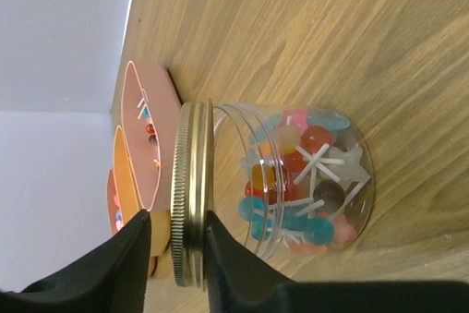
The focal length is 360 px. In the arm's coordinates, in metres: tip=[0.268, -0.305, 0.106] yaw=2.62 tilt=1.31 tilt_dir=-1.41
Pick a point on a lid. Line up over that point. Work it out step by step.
Lid: at (191, 204)
Going straight down, the gripper lands at: (245, 213)
Offset right in the image ≈ 0.023 m (measured parallel to the ground, though from here the point appears left of the landing spot)
Offset up in the image ≈ 0.008 m
Image right, in the arm's axes = (cos(yaw), sin(yaw)) = (cos(2.62), sin(2.62)) = (-0.867, 0.498)
Image up, in the arm's axes = (-sin(yaw), cos(yaw)) = (-0.498, -0.867)
Move = offset right × image right + offset up × image up = 0.023 × (-0.867, 0.498) + 0.008 × (-0.498, -0.867) = (-0.024, 0.005) m
Target = tip + move = (0.268, -0.305) + (-0.024, 0.005) = (0.244, -0.300) m
Length of the move = √((-0.024)² + 0.005²) = 0.025 m
Lined up to begin with (within 0.02 m)? 0.025 ≥ 0.02, so no
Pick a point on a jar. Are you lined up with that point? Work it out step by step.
Jar: at (283, 173)
Going straight down, the gripper lands at: (245, 213)
Offset right in the image ≈ 0.011 m
Offset up in the image ≈ 0.018 m
Image right, in the arm's axes = (cos(yaw), sin(yaw)) = (cos(2.62), sin(2.62)) = (-0.867, 0.498)
Image up, in the arm's axes = (-sin(yaw), cos(yaw)) = (-0.498, -0.867)
Move = offset right × image right + offset up × image up = 0.011 × (-0.867, 0.498) + 0.018 × (-0.498, -0.867) = (-0.019, -0.010) m
Target = tip + move = (0.268, -0.305) + (-0.019, -0.010) = (0.249, -0.315) m
Length of the move = √((-0.019)² + (-0.010)²) = 0.021 m
Lined up (within 0.02 m)? 0.021 ≥ 0.02, so no
